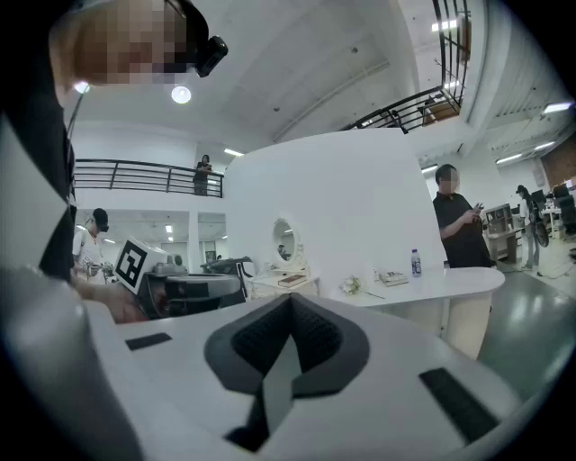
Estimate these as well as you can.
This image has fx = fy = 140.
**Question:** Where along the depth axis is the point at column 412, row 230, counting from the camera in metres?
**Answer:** Close to 0.92 meters.

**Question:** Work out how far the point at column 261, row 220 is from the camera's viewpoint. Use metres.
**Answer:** Approximately 2.41 meters.

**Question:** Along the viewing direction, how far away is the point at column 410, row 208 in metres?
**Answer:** Approximately 0.92 meters.

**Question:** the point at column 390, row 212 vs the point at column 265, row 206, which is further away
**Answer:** The point at column 265, row 206 is the farther one.

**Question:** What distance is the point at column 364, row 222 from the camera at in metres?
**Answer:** 1.22 meters, roughly.

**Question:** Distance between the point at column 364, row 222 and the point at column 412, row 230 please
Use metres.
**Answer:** They're about 0.44 meters apart.

